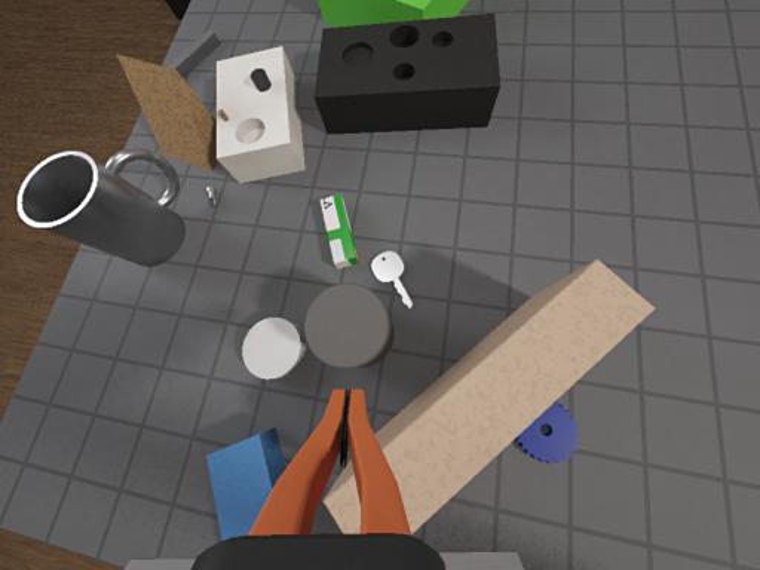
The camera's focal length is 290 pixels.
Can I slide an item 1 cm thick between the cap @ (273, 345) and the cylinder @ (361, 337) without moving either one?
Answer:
Yes
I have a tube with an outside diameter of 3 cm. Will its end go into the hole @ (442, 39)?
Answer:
No
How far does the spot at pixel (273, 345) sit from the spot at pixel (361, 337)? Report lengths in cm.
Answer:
10 cm
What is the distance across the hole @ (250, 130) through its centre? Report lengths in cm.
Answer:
3 cm
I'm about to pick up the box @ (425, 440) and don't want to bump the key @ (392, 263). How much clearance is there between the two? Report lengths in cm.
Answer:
6 cm
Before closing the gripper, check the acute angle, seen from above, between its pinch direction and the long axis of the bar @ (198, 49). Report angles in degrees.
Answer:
51 deg
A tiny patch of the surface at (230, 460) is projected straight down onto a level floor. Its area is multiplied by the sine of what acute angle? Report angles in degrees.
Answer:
90 deg
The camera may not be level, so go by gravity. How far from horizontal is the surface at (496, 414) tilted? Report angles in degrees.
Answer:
0 deg
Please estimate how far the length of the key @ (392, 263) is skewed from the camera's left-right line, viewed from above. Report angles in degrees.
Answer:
63 deg
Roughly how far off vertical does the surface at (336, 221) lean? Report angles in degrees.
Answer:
90 deg
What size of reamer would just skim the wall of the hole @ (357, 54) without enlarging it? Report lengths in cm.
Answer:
3 cm
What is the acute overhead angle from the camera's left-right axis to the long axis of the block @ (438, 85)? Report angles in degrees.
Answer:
3 deg
